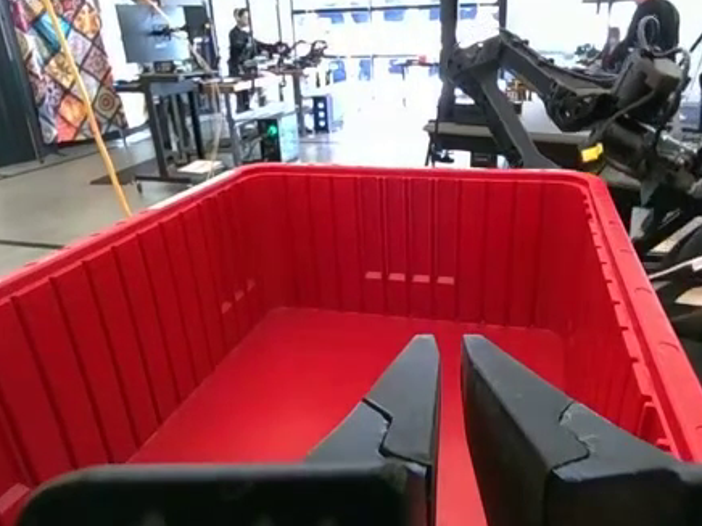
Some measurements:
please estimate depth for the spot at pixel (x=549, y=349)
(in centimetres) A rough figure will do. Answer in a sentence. The spot at pixel (x=549, y=349) is at a depth of 58 centimetres.
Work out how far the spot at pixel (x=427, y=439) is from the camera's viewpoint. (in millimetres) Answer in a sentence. The spot at pixel (x=427, y=439) sits 64 millimetres from the camera.
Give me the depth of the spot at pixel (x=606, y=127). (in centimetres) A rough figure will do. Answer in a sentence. The spot at pixel (x=606, y=127) is at a depth of 62 centimetres.
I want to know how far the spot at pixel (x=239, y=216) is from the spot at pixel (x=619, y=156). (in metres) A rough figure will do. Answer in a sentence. Measured point to point, the spot at pixel (x=239, y=216) and the spot at pixel (x=619, y=156) are 0.47 metres apart.
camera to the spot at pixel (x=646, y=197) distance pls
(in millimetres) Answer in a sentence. The camera sees the spot at pixel (x=646, y=197) at a depth of 616 millimetres.
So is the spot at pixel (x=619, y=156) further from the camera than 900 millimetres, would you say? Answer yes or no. No
